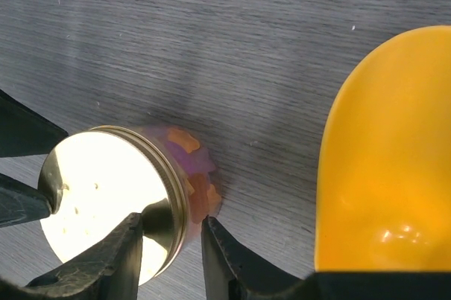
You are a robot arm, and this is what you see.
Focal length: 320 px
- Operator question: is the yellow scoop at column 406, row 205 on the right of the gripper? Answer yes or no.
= yes
